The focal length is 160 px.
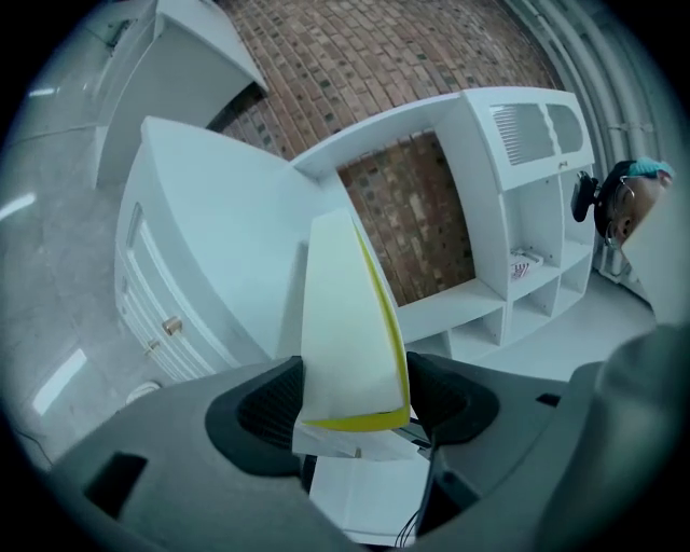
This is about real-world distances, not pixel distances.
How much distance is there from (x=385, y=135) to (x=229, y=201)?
510mm

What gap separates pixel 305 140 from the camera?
1.900 feet

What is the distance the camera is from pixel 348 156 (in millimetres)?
505

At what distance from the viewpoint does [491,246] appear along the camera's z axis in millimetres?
476

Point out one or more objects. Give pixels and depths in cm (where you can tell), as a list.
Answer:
- board [346,322]
- brick wall [410,205]: 65.8 cm

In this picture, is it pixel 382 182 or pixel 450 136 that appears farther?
pixel 382 182

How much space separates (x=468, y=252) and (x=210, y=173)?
3.088 ft

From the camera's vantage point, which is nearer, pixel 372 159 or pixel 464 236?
pixel 372 159

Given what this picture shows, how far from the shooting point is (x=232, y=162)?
17.6cm

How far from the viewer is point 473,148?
334mm

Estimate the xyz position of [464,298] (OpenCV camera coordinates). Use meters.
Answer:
(0.487, 0.099, 0.620)

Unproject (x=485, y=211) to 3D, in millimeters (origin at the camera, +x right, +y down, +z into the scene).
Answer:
(445, -210, 431)

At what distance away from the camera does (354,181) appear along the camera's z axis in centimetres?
64.2

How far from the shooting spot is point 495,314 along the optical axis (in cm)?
55.7

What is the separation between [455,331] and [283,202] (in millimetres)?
966

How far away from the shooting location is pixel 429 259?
74.8cm

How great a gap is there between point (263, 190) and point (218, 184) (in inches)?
3.60

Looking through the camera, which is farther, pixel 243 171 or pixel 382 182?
pixel 382 182
